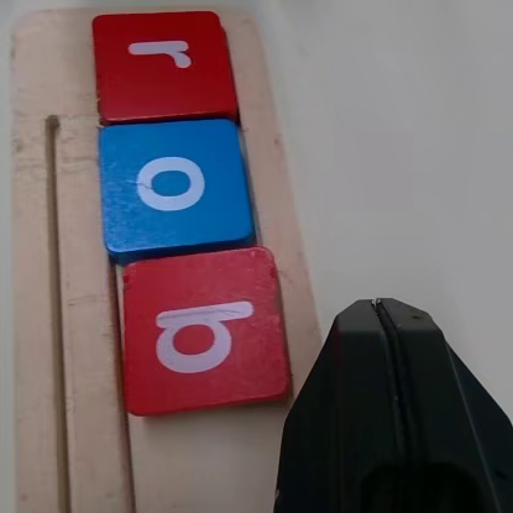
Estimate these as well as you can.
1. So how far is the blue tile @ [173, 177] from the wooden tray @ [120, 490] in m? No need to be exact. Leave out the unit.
0.06
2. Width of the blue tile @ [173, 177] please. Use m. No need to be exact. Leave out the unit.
0.03
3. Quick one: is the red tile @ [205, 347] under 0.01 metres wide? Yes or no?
no
